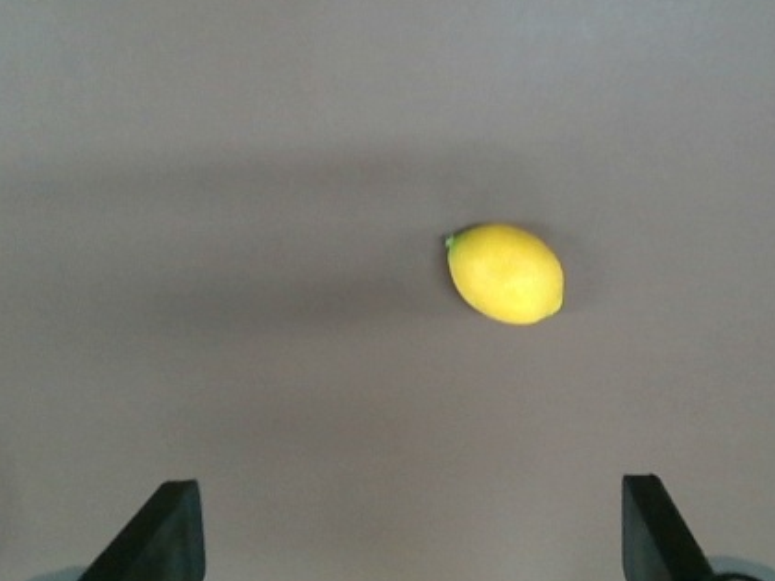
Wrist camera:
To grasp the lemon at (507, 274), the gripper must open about 79 mm.
